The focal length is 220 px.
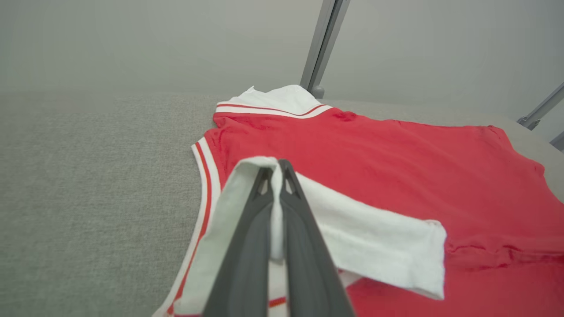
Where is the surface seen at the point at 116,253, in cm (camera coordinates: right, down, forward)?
(-10.6, 6.4, 13.4)

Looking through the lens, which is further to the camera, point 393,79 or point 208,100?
point 393,79

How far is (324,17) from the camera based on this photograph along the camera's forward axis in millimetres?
494

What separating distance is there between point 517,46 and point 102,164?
3.522 ft

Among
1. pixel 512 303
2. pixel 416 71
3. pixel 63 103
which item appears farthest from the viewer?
pixel 416 71

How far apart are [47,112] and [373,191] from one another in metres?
0.348

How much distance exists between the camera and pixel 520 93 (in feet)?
2.601

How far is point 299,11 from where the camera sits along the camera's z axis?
47.4 cm

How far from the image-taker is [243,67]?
54.2cm

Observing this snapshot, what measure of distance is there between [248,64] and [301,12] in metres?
0.171

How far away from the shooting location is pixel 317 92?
63.4cm

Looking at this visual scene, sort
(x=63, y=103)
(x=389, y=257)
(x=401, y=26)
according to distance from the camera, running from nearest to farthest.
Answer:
(x=389, y=257) → (x=63, y=103) → (x=401, y=26)

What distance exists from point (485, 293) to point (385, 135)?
0.177 metres

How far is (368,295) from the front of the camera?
14.1 centimetres

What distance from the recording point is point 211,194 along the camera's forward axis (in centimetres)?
17.4

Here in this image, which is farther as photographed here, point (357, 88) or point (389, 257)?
point (357, 88)

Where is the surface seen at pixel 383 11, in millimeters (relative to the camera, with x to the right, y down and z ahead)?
(246, -346, 506)

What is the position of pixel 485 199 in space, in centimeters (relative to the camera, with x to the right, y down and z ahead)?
(22.5, 5.0, 22.8)

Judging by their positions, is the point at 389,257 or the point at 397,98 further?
the point at 397,98

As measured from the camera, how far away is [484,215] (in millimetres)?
211

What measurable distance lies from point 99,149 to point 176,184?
0.085m

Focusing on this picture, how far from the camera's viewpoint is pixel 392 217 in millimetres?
122

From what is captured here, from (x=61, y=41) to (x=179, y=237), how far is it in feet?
1.872
